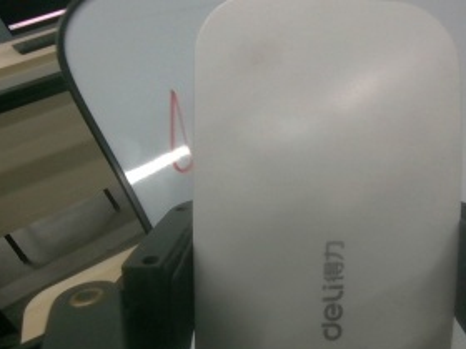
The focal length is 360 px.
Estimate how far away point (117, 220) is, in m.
1.732
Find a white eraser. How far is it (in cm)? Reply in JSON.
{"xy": [325, 206], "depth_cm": 7.9}
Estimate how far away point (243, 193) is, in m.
0.078
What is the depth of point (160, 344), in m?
0.072
